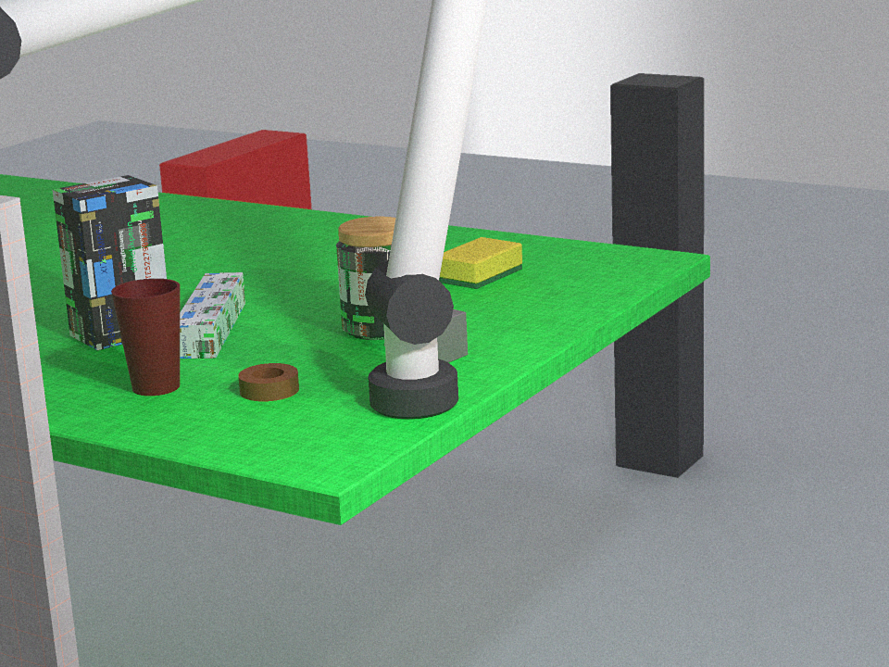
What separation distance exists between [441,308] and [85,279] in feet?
1.49

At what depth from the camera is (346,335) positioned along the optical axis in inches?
74.46

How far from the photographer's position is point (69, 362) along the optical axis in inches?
72.76

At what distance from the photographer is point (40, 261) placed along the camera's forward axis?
223.6cm

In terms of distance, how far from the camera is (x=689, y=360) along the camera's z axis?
3.71 m

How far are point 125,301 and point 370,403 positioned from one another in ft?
0.87

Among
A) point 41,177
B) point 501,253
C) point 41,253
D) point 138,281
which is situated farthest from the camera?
point 41,177

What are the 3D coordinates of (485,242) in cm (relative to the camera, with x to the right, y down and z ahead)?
(5.0, -11.1, 210.3)

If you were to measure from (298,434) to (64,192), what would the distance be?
1.453 feet

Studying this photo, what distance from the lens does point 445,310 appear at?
63.97 inches

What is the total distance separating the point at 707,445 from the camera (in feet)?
12.86

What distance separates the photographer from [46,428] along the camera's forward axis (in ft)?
3.78

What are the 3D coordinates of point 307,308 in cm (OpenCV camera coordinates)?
(-15.7, -2.8, 199.0)

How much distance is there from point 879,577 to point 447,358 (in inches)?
68.72

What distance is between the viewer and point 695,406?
12.389 feet

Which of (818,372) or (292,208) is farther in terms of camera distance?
(818,372)

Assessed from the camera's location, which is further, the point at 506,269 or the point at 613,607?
the point at 613,607
